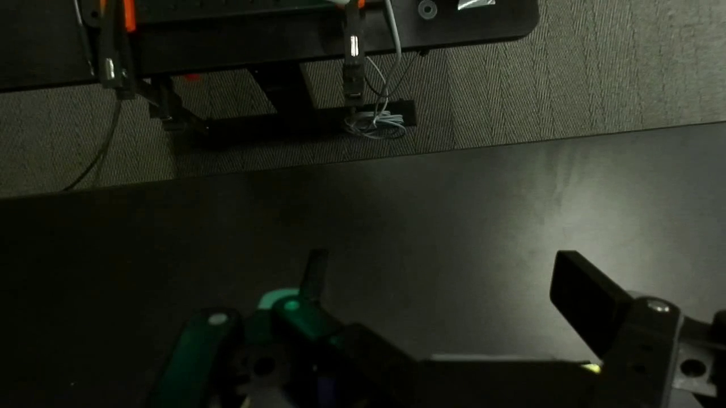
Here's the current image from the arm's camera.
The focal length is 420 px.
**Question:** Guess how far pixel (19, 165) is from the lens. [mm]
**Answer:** 1222mm

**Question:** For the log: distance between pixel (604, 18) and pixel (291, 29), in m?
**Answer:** 1.136m

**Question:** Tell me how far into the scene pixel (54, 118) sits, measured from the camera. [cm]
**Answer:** 121.7cm

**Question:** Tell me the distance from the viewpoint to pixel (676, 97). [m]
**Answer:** 1.220m

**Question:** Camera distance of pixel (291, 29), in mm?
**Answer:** 458mm

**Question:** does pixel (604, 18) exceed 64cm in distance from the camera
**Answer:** yes

